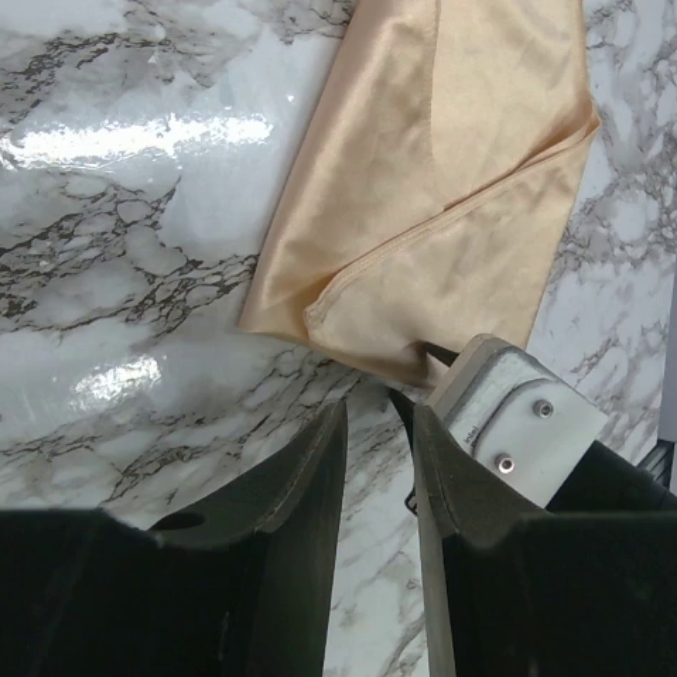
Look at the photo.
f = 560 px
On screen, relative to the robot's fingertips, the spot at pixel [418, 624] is lower.
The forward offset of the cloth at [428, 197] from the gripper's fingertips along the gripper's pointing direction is 19 cm.
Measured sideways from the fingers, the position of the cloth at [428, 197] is 2 cm to the right.
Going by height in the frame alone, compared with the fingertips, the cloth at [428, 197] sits higher.
